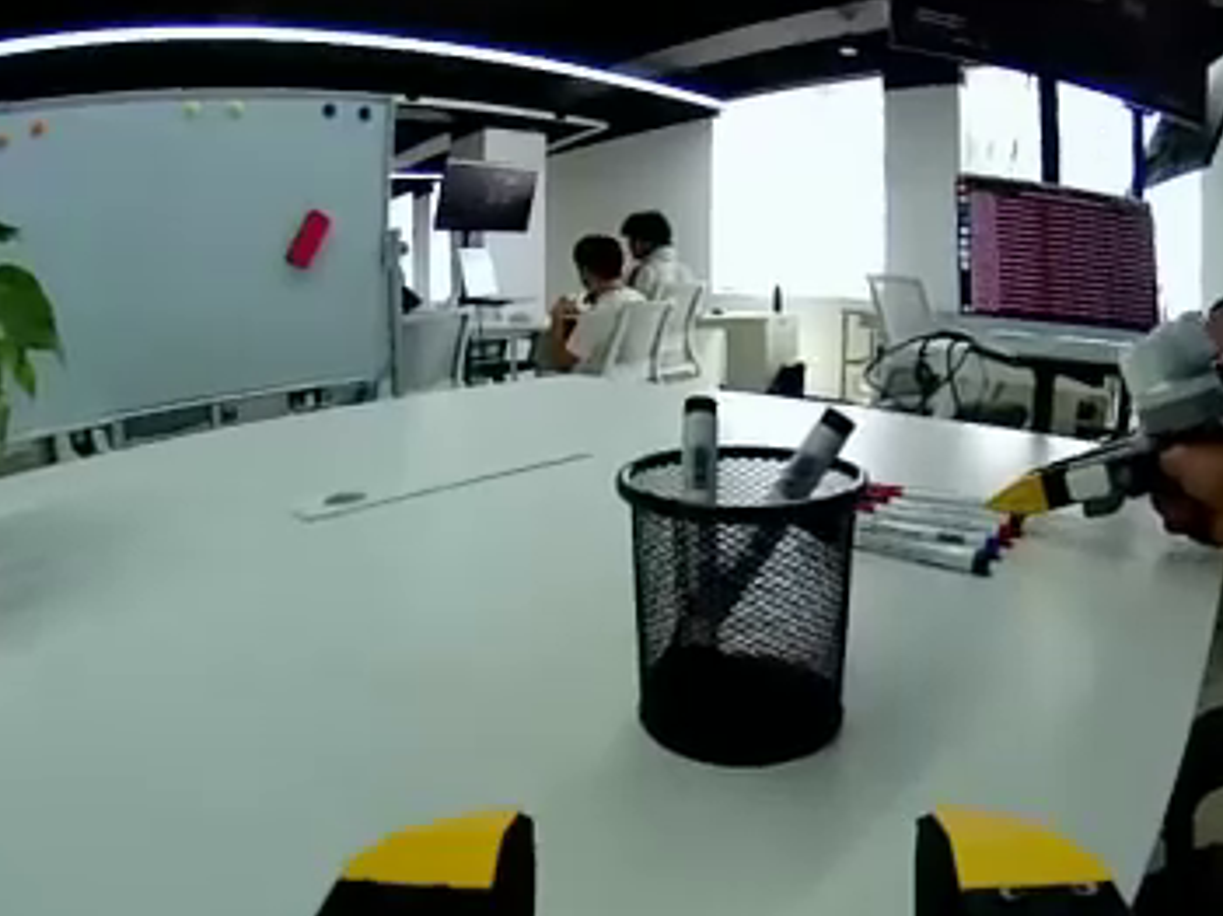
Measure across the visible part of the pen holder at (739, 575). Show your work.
Physical size: about 12.6 cm
Edges: (740, 445), (740, 763)
Size in the image = 763 - 445 = 318 px
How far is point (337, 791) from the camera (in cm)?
22.8
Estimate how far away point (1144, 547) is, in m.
0.469
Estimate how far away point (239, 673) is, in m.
0.301
